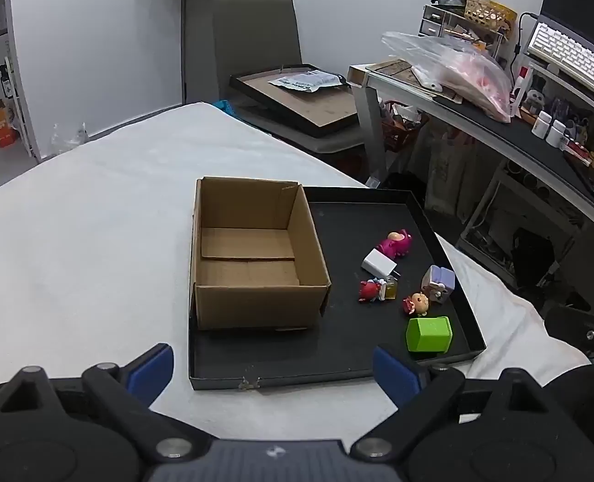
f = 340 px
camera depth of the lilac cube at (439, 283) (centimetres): 46.4
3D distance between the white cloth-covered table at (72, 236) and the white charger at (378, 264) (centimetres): 49.6
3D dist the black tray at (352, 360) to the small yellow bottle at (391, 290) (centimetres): 12.0
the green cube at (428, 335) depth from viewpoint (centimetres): 39.2
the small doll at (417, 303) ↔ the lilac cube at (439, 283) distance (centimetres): 4.9
